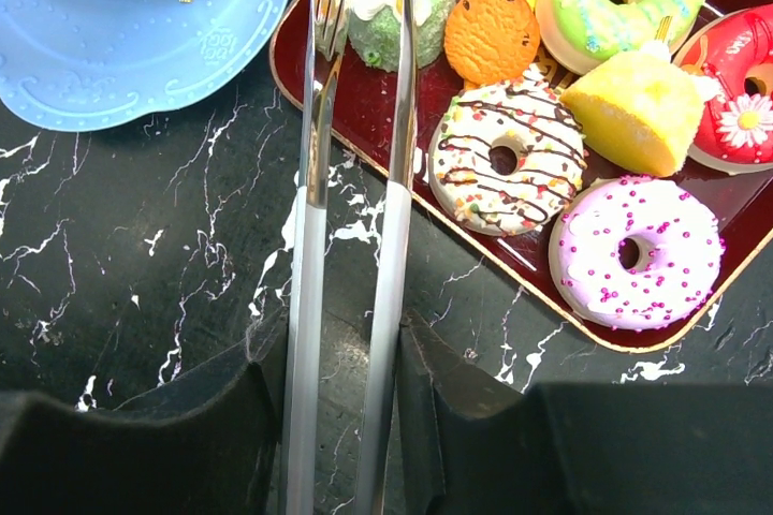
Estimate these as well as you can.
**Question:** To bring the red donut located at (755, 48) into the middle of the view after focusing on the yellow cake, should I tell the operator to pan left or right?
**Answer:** Right

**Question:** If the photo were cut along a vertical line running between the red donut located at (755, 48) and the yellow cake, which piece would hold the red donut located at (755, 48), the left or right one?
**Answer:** Right

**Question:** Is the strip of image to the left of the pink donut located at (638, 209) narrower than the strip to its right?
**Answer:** No

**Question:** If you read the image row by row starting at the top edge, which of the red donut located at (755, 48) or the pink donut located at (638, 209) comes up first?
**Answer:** The red donut

